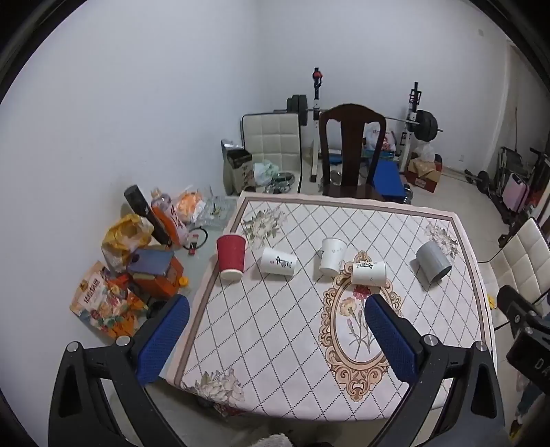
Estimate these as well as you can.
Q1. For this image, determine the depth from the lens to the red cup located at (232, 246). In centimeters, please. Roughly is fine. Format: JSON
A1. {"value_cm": 59}

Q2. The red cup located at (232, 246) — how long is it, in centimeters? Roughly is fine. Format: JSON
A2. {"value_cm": 14}

